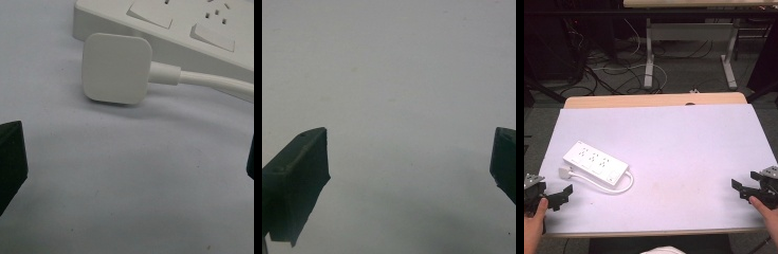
Seen from the camera, the strip at column 236, row 36 lies at a depth of 6.3in.
The plug at column 116, row 68 sits 4.9in from the camera.
The camera is separated from the spot at pixel column 239, row 188 by 5.0in.
From the viewpoint of this photo, the spot at pixel column 75, row 155 is 4.7in away.
The spot at pixel column 45, row 98 appears at a camera distance of 5.4in.
The distance between the lens and the spot at pixel column 140, row 112 is 5.6in.
Between the spot at pixel column 128, row 92 and the spot at pixel column 90, row 212, the object deeper in the scene is the spot at pixel column 128, row 92.
